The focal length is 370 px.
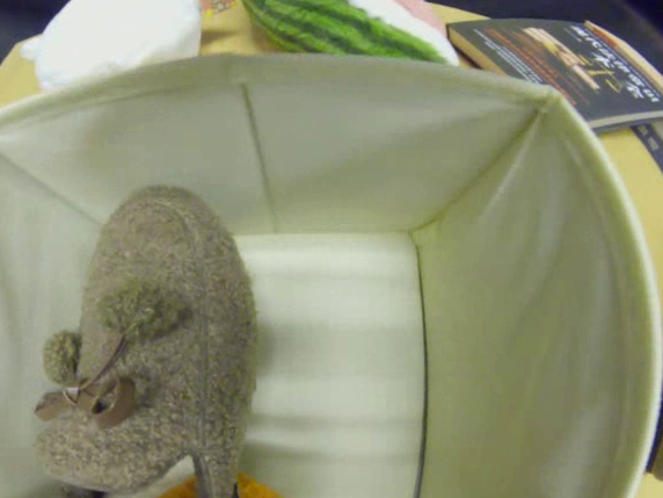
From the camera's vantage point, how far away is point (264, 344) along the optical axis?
0.664 ft

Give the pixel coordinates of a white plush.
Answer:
[121, 30]

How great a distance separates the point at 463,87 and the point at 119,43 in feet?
0.769

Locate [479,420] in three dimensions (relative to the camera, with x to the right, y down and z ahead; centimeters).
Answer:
(7.2, 8.1, 14.1)

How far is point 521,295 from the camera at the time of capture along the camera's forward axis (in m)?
0.128

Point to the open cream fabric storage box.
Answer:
(519,273)

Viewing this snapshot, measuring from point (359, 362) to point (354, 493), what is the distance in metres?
0.090

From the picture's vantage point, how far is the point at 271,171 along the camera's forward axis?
0.147 m

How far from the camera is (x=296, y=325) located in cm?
21.0

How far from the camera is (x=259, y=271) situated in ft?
0.724

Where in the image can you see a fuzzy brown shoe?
(161, 353)

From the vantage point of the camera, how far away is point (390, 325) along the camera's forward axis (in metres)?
0.216

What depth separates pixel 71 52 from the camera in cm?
18.7

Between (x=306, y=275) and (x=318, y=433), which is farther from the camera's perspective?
(x=306, y=275)

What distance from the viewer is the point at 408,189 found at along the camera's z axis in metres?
0.170

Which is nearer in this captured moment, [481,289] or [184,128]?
[184,128]

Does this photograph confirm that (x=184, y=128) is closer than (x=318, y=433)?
Yes

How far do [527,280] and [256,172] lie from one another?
0.375 feet

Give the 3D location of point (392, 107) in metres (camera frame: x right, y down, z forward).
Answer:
(0.021, -0.050, 0.106)

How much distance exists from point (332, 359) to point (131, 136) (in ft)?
0.541
